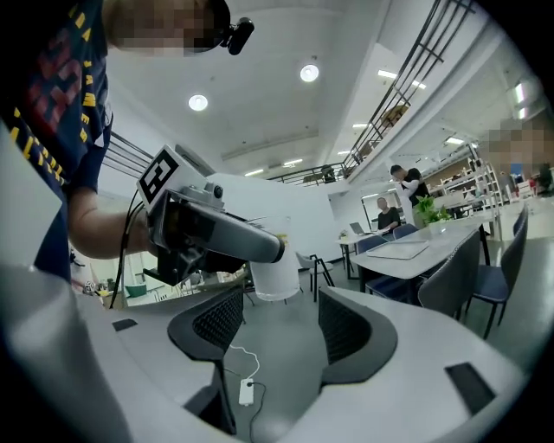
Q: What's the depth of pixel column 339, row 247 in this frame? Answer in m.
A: 3.603 m
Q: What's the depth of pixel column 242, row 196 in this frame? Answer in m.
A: 3.706 m
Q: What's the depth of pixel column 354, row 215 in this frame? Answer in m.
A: 5.963 m
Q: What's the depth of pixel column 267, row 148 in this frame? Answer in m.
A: 6.334 m
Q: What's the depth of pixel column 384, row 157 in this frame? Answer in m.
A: 2.724 m
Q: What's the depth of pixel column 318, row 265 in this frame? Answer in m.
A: 1.964 m
